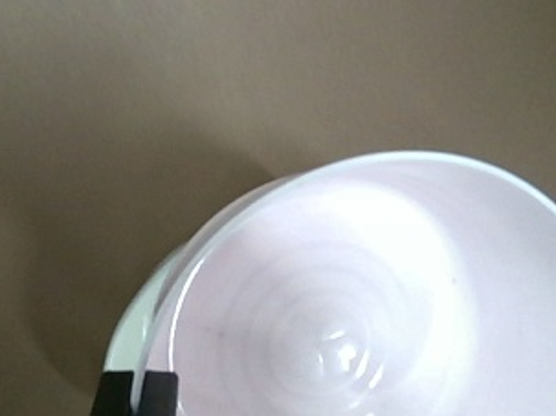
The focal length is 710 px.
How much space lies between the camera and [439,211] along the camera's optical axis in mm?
199

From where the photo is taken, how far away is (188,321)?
7.82 inches

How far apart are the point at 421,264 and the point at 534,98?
14.2cm

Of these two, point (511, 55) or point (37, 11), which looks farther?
point (511, 55)

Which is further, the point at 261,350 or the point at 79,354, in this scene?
the point at 79,354

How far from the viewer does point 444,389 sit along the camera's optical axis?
212mm

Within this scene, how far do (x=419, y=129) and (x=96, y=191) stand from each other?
0.137 metres

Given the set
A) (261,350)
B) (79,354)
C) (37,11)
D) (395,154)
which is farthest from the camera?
(79,354)

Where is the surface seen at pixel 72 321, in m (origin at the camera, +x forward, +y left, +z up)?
(0.295, 0.086, -0.048)

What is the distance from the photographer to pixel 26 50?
259 millimetres

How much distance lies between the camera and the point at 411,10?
29.2 centimetres

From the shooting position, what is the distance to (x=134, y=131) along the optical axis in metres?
0.279

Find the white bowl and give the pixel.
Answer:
(131, 328)

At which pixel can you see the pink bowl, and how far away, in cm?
(397, 356), 21.5 cm

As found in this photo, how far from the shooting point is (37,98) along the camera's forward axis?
0.870ft

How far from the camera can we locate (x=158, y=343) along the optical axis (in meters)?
0.193

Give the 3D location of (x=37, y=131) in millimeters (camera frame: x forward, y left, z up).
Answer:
(269, 94, 30)

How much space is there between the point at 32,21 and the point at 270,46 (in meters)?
0.094
